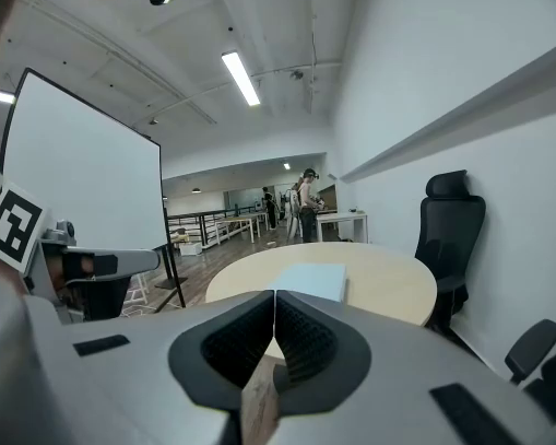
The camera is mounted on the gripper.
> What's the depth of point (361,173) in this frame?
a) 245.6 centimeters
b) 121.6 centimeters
a)
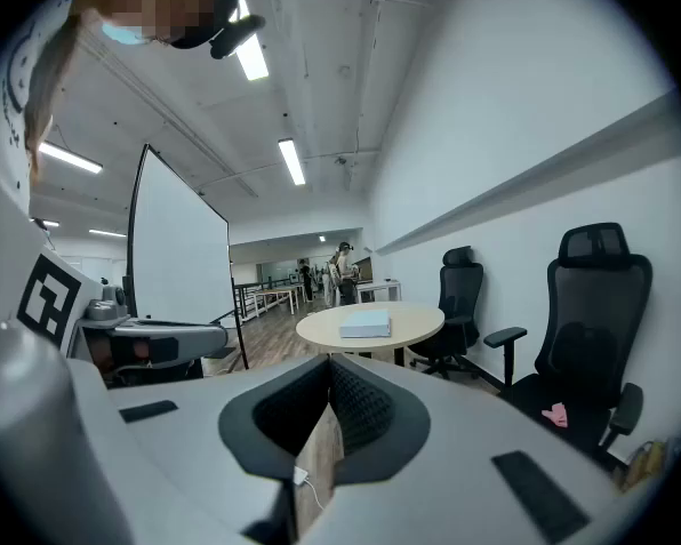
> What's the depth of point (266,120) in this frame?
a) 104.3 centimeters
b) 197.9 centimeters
b)
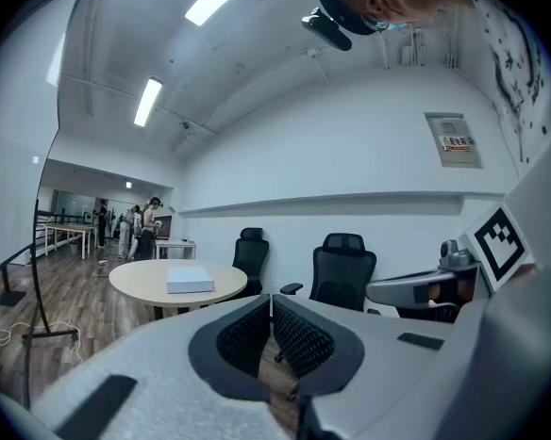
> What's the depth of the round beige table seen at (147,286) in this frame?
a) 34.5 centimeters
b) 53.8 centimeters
b)
